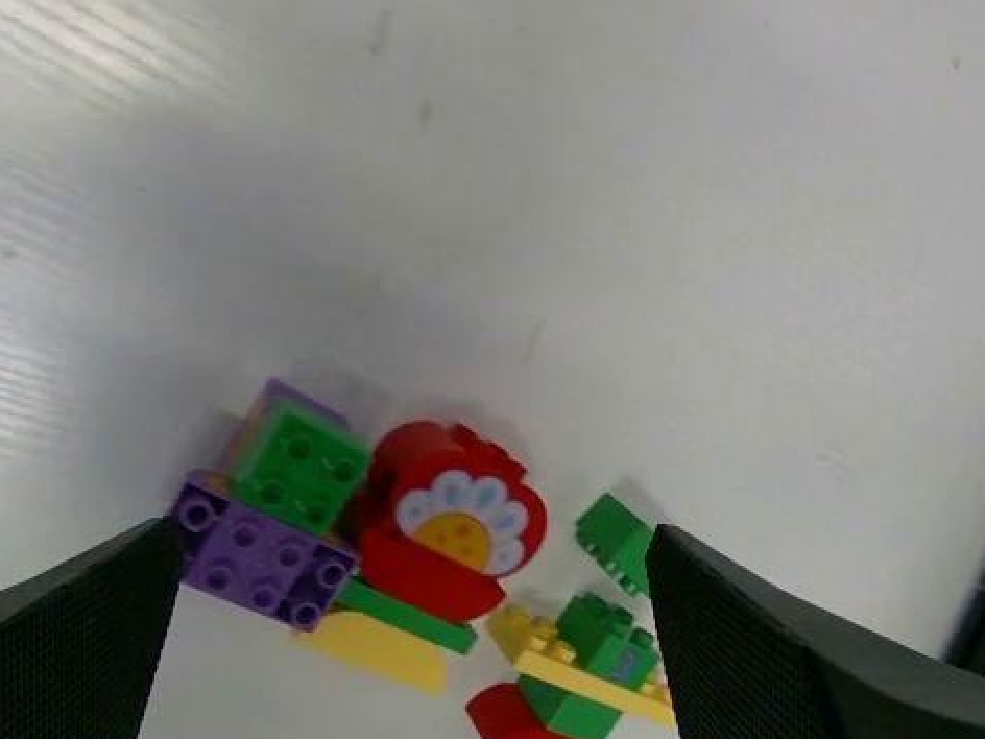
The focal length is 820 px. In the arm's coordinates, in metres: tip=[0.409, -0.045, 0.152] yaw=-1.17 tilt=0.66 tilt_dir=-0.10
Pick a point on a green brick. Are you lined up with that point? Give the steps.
Green brick: at (301, 468)
Going straight down, the gripper lands at: (285, 365)
Gap right in the image ≈ -0.003 m
Gap up in the image ≈ -0.024 m
Image right, in the arm's axes = (cos(yaw), sin(yaw)) = (cos(-1.17), sin(-1.17)) = (0.390, -0.921)
Image up, in the arm's axes = (-sin(yaw), cos(yaw)) = (0.921, 0.390)
Move = gap right × image right + gap up × image up = -0.003 × (0.390, -0.921) + (-0.024) × (0.921, 0.390) = (-0.023, -0.007) m
New position = tip + move = (0.409, -0.045) + (-0.023, -0.007) = (0.386, -0.052) m
Length of the move = √((-0.023)² + (-0.007)²) = 0.024 m
Lined up (within 0.02 m)? 0.024 ≥ 0.02, so no
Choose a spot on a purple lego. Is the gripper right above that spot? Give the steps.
Purple lego: at (249, 558)
Going straight down, the gripper lands at: (285, 365)
Gap right in the image ≈ -0.021 m
Gap up in the image ≈ -0.051 m
Image right, in the arm's axes = (cos(yaw), sin(yaw)) = (cos(-1.17), sin(-1.17)) = (0.390, -0.921)
Image up, in the arm's axes = (-sin(yaw), cos(yaw)) = (0.921, 0.390)
Move = gap right × image right + gap up × image up = -0.021 × (0.390, -0.921) + (-0.051) × (0.921, 0.390) = (-0.055, -0.001) m
New position = tip + move = (0.409, -0.045) + (-0.055, -0.001) = (0.354, -0.046) m
Length of the move = √((-0.055)² + (-0.001)²) = 0.055 m
Lined up (within 0.02 m)? 0.055 ≥ 0.02, so no
